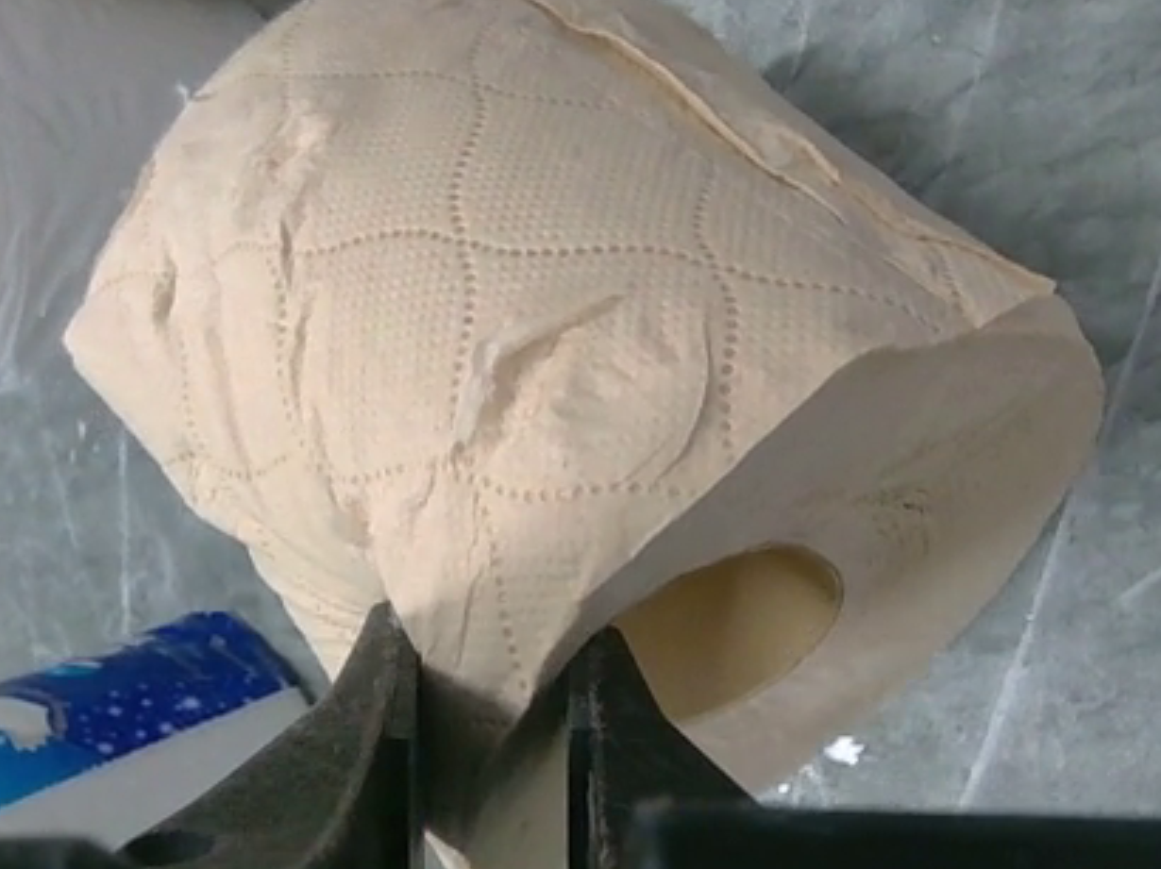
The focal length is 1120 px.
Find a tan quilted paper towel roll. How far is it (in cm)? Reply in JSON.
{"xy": [491, 307], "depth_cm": 12.2}
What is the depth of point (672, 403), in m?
0.114
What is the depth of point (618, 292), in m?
0.120
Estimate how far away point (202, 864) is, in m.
0.041
